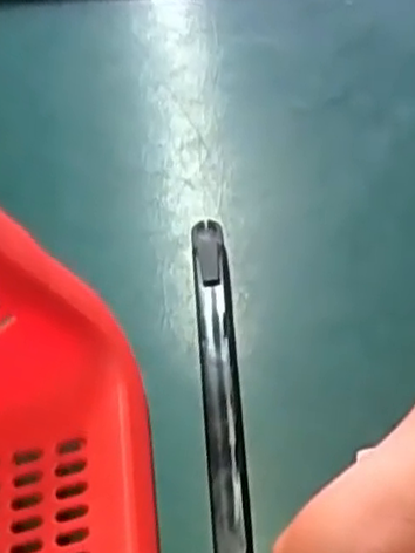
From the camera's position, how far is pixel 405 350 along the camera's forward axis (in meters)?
0.285

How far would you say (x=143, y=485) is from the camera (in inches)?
10.00

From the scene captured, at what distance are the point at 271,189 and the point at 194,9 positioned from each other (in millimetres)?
111

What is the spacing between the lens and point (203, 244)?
1.011 ft

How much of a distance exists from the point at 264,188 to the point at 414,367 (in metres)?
0.094

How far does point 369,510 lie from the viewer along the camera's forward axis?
16.1 centimetres

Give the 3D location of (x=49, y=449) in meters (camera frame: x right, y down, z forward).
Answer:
(-0.049, 0.054, 0.264)

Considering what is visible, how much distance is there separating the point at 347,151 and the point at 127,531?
0.578 ft

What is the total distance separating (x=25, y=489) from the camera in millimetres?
260

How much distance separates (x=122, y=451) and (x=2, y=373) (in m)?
0.045

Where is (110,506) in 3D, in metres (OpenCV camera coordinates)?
(-0.029, 0.069, 0.248)

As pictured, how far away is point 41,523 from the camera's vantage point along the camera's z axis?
25.2 cm

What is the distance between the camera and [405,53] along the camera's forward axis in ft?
1.207

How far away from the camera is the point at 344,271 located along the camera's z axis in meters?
0.307

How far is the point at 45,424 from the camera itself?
267 mm

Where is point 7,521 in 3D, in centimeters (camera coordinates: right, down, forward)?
(-6.1, 7.5, 25.5)

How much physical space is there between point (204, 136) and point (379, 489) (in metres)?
0.218

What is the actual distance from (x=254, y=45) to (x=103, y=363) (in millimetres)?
175
